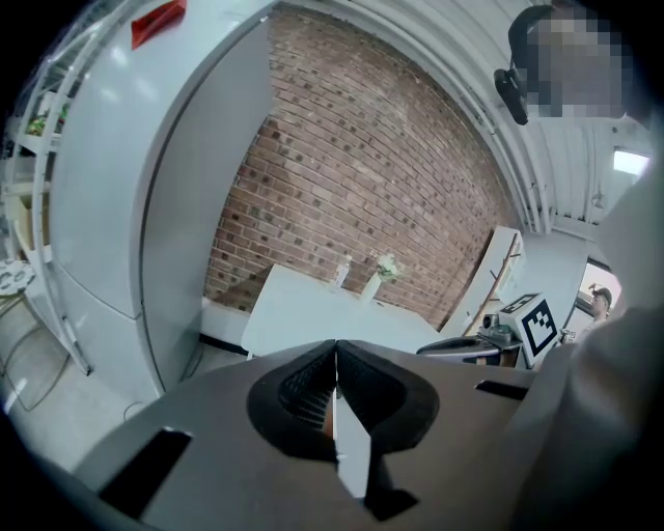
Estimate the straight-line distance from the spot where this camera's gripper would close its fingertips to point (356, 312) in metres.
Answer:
0.685

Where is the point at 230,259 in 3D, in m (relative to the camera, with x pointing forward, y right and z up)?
(0.775, -0.560, 0.029)

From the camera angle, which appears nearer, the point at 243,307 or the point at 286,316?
the point at 286,316

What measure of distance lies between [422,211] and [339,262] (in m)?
0.677

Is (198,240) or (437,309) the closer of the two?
(198,240)

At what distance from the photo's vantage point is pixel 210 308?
2.612 feet

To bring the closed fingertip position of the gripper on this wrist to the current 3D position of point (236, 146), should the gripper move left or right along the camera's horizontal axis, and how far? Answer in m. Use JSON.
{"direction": "left", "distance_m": 0.382}

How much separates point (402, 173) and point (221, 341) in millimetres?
1604

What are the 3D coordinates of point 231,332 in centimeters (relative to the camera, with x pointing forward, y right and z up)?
(87.3, -65.6, -44.0)

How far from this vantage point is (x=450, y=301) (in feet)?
4.503

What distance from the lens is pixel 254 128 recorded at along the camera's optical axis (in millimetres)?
510

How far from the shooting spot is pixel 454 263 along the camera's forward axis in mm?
1212

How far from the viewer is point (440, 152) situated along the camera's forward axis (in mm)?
839

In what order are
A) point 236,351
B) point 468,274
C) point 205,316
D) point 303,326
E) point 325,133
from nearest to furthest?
point 303,326 < point 325,133 < point 205,316 < point 236,351 < point 468,274

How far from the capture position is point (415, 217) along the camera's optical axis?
960 mm

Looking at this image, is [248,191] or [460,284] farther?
[460,284]

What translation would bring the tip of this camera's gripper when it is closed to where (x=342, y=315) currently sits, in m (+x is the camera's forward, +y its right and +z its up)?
(0.559, 0.037, -0.171)

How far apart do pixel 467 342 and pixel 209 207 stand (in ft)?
2.683

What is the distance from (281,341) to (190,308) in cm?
61.0

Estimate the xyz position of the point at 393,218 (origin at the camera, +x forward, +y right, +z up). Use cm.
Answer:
(92.5, 38.2, 29.3)

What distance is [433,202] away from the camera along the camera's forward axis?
37.61 inches

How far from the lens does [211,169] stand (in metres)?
0.387

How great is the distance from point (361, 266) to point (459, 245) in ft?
3.143

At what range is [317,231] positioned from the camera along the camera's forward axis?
2.774ft

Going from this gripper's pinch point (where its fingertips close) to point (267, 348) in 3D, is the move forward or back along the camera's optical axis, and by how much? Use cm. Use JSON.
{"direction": "forward", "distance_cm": 22.5}

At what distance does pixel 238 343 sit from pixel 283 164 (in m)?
1.134

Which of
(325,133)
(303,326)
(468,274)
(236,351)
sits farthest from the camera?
(468,274)
